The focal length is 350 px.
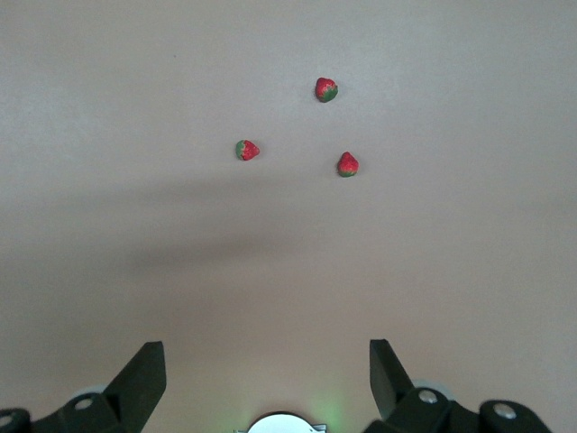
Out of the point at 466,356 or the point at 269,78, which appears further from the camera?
the point at 466,356

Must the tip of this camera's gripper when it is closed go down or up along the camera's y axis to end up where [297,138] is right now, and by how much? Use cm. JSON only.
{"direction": "up", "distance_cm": 18.7}

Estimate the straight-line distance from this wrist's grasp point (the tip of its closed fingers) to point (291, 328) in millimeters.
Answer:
510

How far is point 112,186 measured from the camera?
22.69 inches

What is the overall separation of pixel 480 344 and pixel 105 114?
78.5 cm

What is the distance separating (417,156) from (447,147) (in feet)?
0.164

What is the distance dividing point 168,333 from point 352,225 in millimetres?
394

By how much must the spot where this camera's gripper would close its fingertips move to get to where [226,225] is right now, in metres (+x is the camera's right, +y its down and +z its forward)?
(-0.099, -0.048, 0.434)

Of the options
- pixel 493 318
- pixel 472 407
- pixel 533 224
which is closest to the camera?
pixel 533 224

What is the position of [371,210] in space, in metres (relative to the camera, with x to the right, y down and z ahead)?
(0.138, -0.012, 0.595)

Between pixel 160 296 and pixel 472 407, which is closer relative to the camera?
pixel 160 296

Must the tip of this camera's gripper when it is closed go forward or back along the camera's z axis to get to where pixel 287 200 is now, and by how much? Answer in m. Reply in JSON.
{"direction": "forward", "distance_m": 0.425}

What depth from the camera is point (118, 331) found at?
64.6 centimetres

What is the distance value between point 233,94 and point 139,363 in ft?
1.584

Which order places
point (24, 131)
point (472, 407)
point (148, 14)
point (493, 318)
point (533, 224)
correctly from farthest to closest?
point (472, 407), point (493, 318), point (533, 224), point (24, 131), point (148, 14)

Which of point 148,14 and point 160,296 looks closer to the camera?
point 148,14

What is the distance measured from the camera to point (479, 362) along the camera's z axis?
2.231 feet

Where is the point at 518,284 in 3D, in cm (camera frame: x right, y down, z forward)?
(41.9, 12.3, 63.6)

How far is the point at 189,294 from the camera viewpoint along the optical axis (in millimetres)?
630

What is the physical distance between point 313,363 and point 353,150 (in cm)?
41.0

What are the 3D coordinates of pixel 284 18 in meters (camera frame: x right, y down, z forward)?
(-0.009, -0.296, 0.514)

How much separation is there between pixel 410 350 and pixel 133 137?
2.059 feet

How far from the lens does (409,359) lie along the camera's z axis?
0.675 metres

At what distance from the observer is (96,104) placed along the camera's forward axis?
0.542m

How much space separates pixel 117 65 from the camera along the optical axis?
528mm

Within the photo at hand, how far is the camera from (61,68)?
52.7 cm

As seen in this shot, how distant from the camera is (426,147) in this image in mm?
568
